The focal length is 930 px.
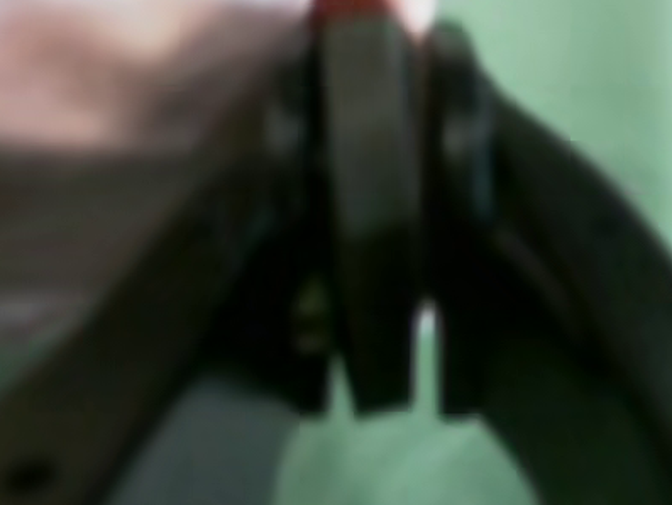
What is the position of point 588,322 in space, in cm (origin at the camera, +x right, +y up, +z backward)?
(2.0, -0.5, -7.3)

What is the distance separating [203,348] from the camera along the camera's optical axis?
0.075m

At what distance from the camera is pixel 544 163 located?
9.1 cm

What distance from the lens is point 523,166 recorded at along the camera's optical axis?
0.297 feet

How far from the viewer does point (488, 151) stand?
94 millimetres

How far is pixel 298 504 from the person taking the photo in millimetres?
307

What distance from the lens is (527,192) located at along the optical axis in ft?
0.285

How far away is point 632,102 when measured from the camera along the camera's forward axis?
1.160 feet

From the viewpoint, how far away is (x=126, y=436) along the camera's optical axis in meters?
0.066

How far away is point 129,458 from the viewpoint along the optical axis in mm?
64
